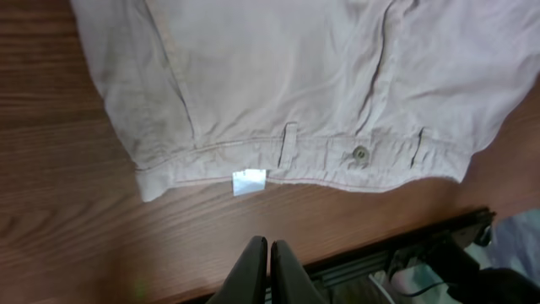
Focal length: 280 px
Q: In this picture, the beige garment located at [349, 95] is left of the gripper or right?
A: right
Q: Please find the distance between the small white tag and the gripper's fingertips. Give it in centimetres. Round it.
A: about 21 cm
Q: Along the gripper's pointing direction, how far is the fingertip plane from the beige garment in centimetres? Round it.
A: about 21 cm
